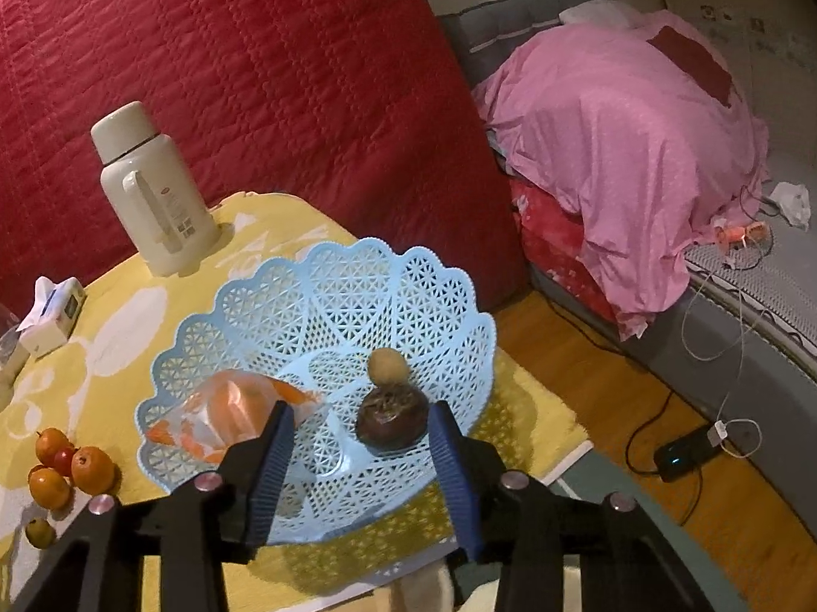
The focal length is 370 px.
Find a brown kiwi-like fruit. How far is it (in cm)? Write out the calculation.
Location: (393, 414)
Opposite edges: (392, 384), (392, 451)
Size in the image = 451 - 384 = 67 px
Real size ≈ 3.7 cm
Depth = focal length × real size / size in the image = 370 × 3.7 / 67 = 20.4 cm
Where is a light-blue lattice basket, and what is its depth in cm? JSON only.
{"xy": [306, 321], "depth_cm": 28.8}
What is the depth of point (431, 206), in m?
1.091
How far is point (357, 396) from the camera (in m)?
0.236
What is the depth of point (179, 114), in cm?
81.6
